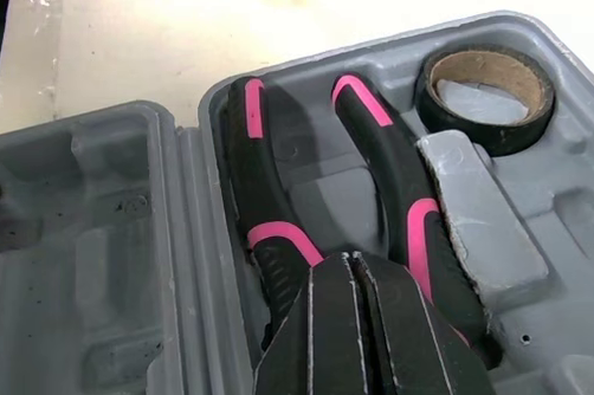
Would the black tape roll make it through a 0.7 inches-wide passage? no
